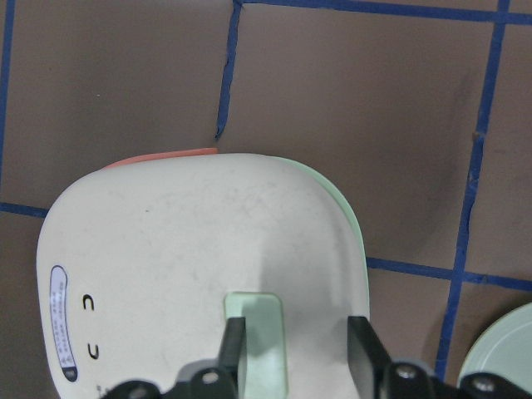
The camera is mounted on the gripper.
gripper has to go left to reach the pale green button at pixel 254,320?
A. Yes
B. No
A. Yes

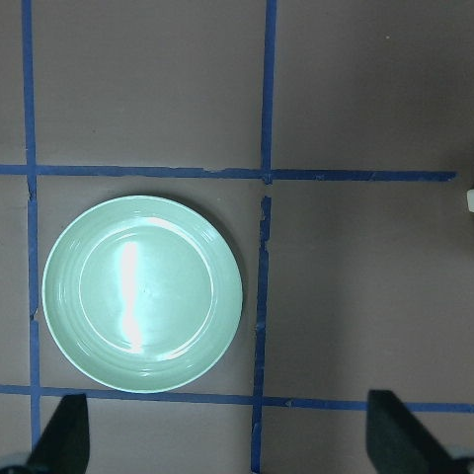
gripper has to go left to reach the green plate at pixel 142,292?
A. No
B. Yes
B. Yes

